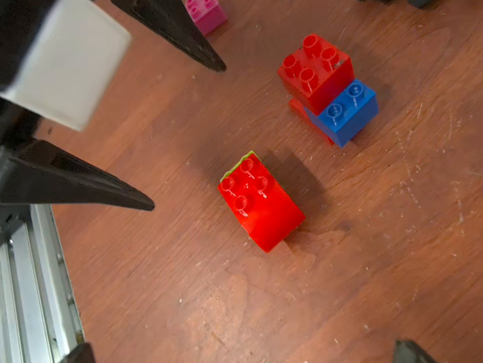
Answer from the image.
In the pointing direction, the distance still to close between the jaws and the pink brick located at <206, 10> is 0.279 m.
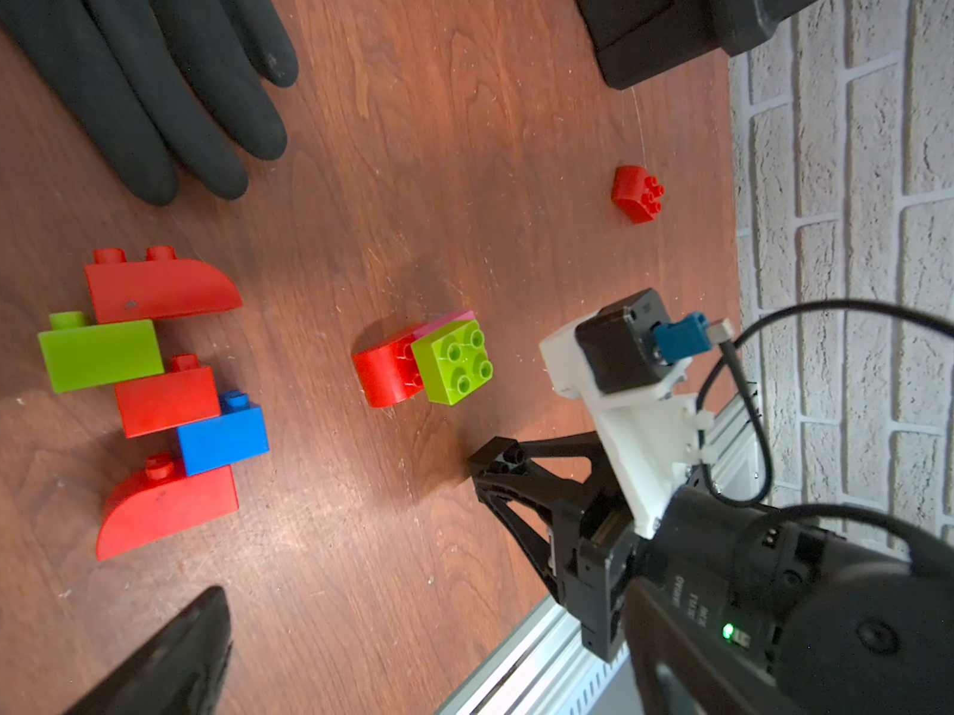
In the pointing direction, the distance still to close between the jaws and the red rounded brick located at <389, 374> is 0.136 m.
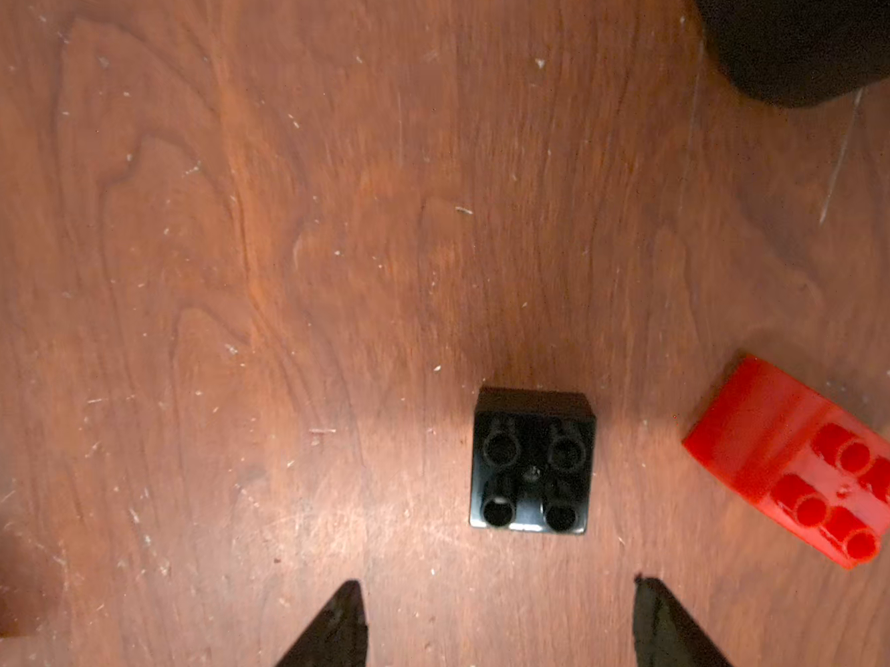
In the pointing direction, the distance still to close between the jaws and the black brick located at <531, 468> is 0.031 m.
